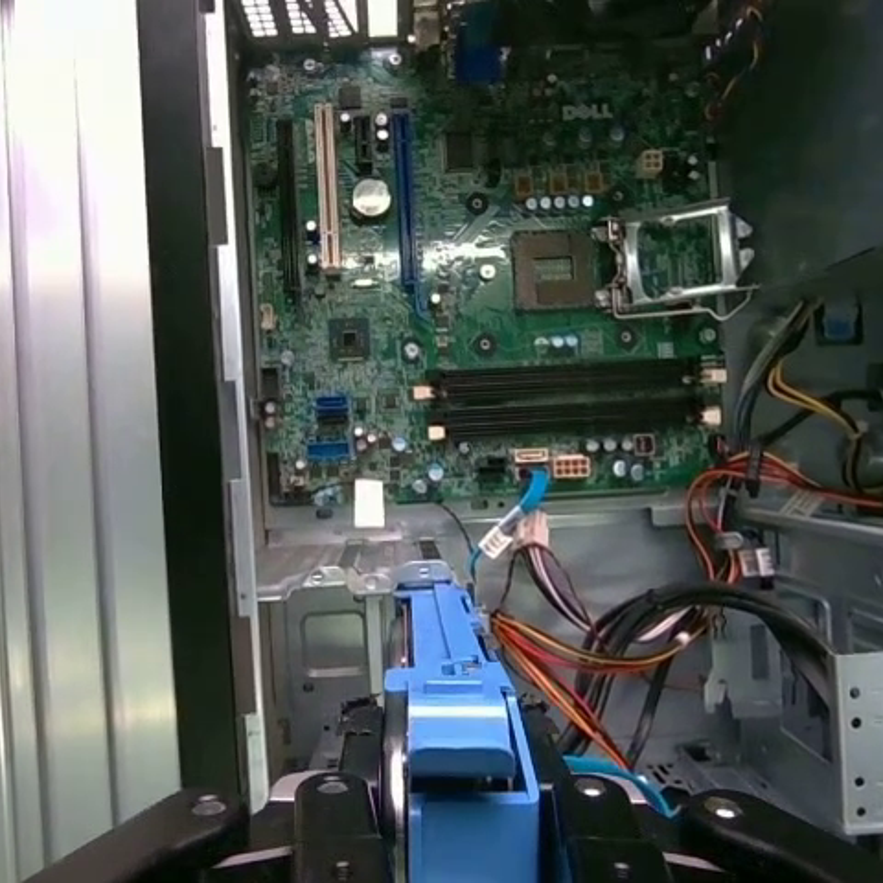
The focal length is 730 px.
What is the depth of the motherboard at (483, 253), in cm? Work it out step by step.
True span ≈ 22.2 cm
Opposite edges: (479, 85), (490, 499)
Span in pixels = √((490 - 479)² + (499 - 85)²) = 414 px
Distance = focal length × true span / span in pixels = 730 × 22.2 / 414 = 39.1 cm
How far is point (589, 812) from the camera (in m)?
0.11
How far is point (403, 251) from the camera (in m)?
0.39
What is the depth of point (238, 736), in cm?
23.1
